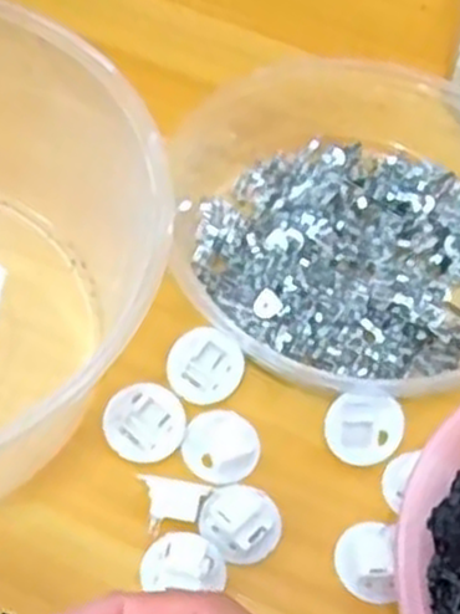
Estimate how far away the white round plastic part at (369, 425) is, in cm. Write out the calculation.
Opposite edges: (323, 430), (405, 430)
Physical size ≈ 3.4 cm
Apparent size = 405 - 323 = 82 px
Focal length ≈ 930 px
Distance from the camera = focal length · physical size / apparent size = 930 · 3.4 / 82 = 38.6 cm
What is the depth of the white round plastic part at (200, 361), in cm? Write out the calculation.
Opposite edges: (204, 326), (204, 406)
Physical size ≈ 3.5 cm
Apparent size = 406 - 326 = 80 px
Distance from the camera = focal length · physical size / apparent size = 930 · 3.5 / 80 = 40.7 cm
